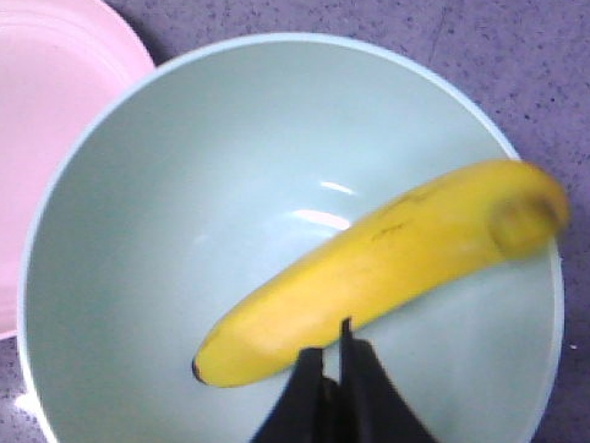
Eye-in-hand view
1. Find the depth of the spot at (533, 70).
33 cm
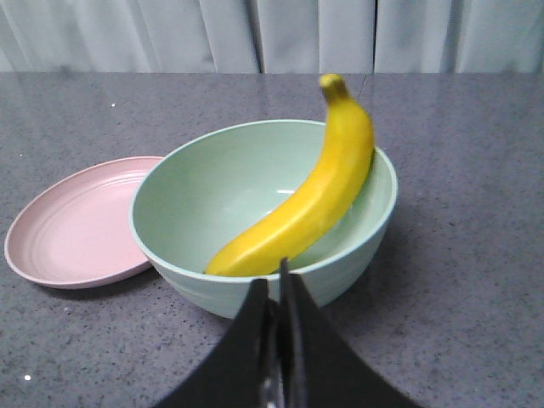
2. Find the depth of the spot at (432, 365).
29 cm
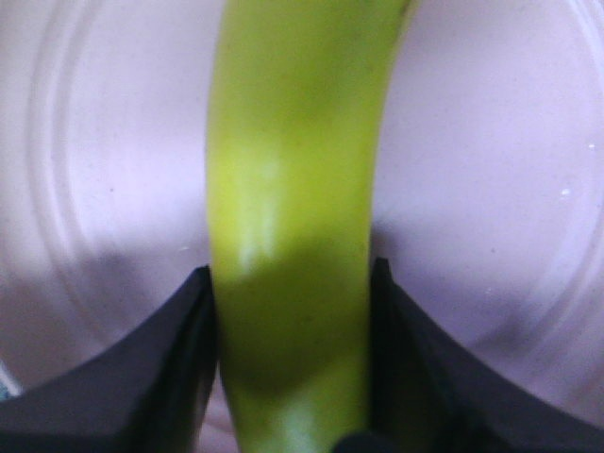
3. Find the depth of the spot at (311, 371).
10 cm
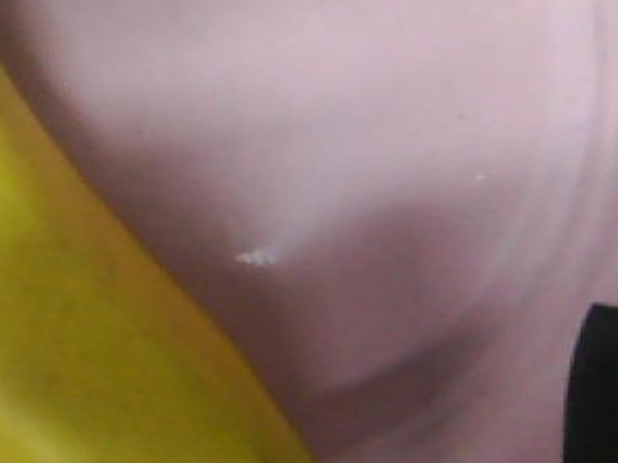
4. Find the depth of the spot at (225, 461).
15 cm
